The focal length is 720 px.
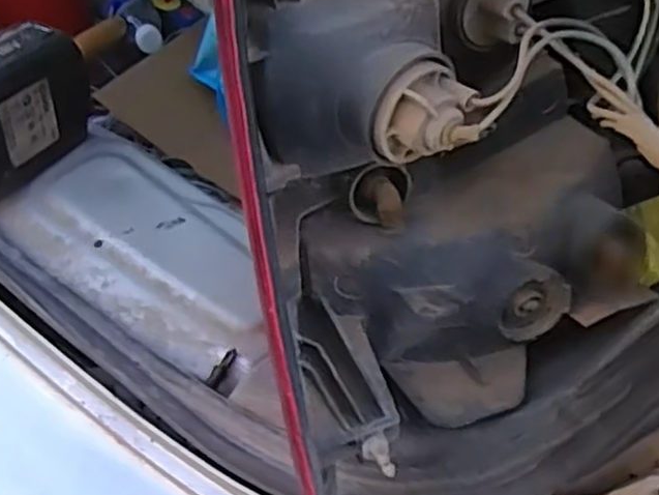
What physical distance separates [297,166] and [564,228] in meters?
0.115

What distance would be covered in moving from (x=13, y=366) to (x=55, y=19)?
58.4 cm

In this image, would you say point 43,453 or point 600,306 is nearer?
point 600,306

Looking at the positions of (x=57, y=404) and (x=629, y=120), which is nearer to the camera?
(x=629, y=120)

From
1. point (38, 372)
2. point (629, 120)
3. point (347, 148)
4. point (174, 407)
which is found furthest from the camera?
point (38, 372)

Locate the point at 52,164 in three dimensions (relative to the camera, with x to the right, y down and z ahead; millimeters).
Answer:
(-183, -55, 456)

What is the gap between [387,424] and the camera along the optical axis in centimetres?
27.8

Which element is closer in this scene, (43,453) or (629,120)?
(629,120)

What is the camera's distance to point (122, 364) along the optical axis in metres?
0.375

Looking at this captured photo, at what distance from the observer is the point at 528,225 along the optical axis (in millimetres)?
316

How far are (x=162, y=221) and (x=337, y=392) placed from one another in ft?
0.651

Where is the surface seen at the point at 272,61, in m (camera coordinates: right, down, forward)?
(-0.021, -0.065, 0.258)

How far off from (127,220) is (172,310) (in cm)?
7.2

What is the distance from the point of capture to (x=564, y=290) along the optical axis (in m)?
0.326

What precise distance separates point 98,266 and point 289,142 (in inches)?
7.68

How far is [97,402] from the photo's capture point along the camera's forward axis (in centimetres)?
38.8

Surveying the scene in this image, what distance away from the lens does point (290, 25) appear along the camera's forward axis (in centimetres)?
25.6

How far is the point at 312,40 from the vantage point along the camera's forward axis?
0.833 feet

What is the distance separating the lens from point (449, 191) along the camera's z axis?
34.7cm

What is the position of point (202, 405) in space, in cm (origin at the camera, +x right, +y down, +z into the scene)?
(-6.6, 8.1, 36.2)

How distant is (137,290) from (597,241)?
240 mm

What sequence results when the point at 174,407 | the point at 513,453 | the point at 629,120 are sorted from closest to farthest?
the point at 629,120 < the point at 513,453 < the point at 174,407

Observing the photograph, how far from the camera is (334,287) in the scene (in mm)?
328
